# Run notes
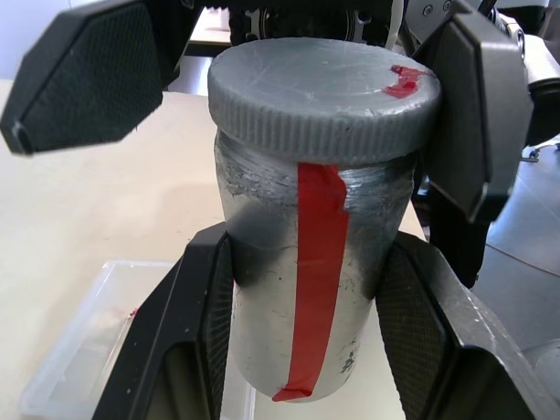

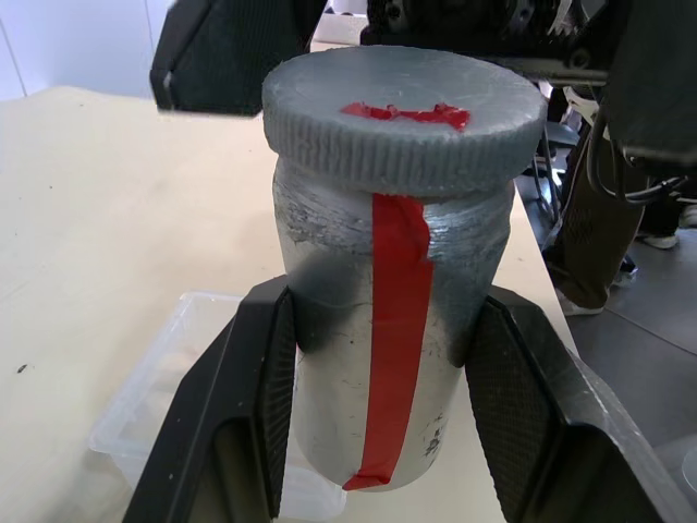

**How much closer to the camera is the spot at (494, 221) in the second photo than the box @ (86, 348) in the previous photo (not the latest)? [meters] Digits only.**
0.149

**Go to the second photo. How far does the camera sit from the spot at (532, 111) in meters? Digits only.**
0.066

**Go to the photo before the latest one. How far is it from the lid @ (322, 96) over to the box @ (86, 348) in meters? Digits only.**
0.226

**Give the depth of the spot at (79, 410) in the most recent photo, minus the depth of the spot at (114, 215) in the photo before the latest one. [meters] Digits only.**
-0.140

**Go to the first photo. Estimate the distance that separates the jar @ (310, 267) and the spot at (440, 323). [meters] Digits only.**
0.026

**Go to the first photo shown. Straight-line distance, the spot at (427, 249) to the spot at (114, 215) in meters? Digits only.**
0.344

